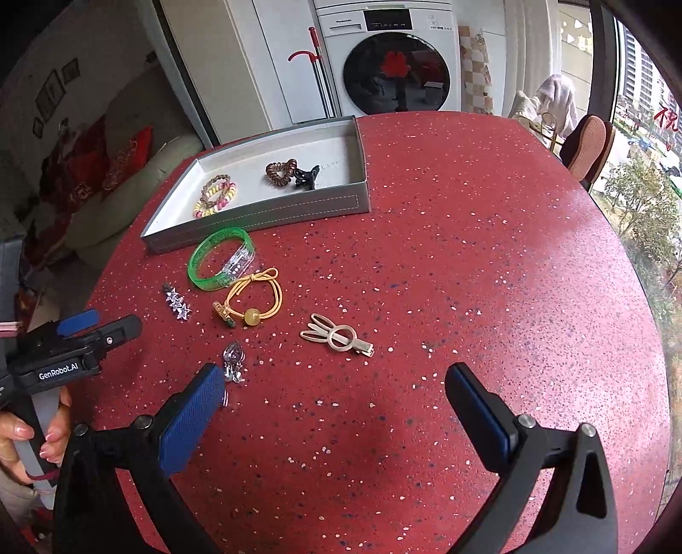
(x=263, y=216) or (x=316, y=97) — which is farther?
(x=316, y=97)

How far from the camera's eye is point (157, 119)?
997 mm

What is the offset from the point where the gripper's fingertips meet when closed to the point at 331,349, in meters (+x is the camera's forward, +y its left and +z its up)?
(0.052, 0.003, -0.004)

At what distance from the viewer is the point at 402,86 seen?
2.992 ft

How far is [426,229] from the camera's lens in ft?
0.74

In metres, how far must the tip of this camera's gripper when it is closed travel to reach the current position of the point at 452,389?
0.06

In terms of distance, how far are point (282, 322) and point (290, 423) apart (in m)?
0.08

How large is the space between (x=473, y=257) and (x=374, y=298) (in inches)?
3.70

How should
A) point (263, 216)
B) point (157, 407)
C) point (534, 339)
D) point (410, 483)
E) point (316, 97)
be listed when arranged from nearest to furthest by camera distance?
point (410, 483) → point (534, 339) → point (157, 407) → point (263, 216) → point (316, 97)

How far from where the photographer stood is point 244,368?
0.18 meters

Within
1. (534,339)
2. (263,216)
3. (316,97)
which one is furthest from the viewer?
(316,97)

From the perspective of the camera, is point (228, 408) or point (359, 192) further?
point (359, 192)

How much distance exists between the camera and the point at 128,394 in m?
0.19

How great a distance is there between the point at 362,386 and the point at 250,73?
109.7 centimetres

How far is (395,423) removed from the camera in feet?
0.47

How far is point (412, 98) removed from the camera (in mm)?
955

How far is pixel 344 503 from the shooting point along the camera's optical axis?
0.393 ft

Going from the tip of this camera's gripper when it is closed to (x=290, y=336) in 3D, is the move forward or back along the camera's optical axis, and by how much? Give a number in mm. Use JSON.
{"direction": "forward", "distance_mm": 64}

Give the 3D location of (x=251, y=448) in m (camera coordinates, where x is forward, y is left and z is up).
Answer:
(0.149, 0.056, -0.108)

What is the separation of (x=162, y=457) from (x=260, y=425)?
0.377ft

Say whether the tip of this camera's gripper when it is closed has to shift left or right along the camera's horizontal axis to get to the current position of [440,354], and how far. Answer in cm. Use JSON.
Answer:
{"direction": "right", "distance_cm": 7.1}

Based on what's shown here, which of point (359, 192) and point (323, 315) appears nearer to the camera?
point (323, 315)

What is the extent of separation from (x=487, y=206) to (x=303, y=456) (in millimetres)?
275

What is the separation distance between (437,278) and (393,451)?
13.0cm

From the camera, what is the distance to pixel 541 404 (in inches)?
4.81

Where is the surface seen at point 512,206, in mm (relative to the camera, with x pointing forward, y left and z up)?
(222, -191, 91)

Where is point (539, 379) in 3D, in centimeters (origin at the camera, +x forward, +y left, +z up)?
(13.2, -14.2, -6.1)
